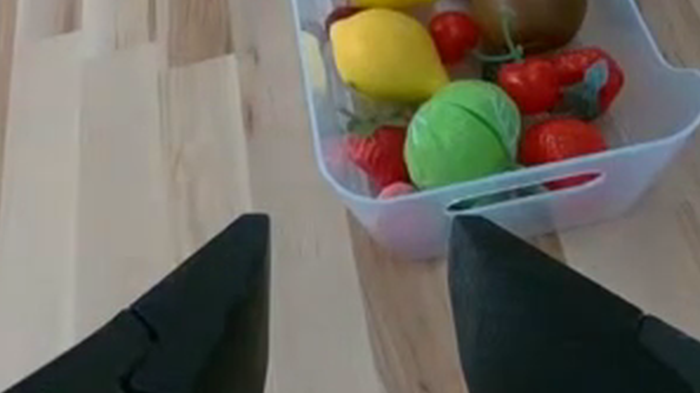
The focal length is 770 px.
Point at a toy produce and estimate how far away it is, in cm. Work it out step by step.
Pixel: (463, 132)
Endpoints: (406, 145), (520, 116)
Size in the image = sqrt((520 - 406)**2 + (145 - 116)**2) = 118 px
Physical size ~ 4.7 cm
Depth = focal length * physical size / size in the image = 770 * 4.7 / 118 = 30.7 cm
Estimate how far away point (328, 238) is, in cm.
34.5
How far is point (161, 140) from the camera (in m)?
0.391
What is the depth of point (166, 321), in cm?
7.2
